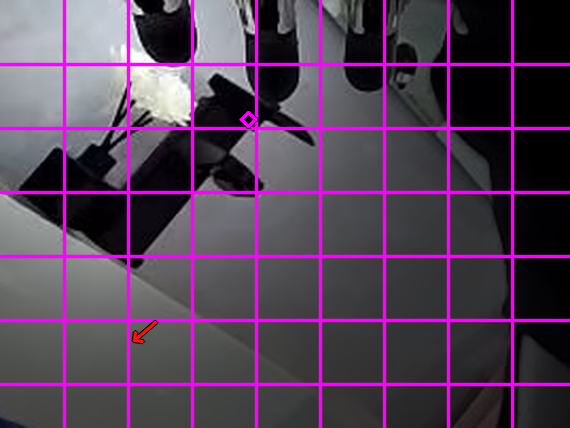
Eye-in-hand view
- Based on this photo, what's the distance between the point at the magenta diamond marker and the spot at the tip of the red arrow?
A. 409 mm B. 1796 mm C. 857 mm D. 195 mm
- D. 195 mm
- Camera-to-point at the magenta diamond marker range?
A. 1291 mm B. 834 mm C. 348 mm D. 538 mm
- D. 538 mm
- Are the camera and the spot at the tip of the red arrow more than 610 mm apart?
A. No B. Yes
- A. No
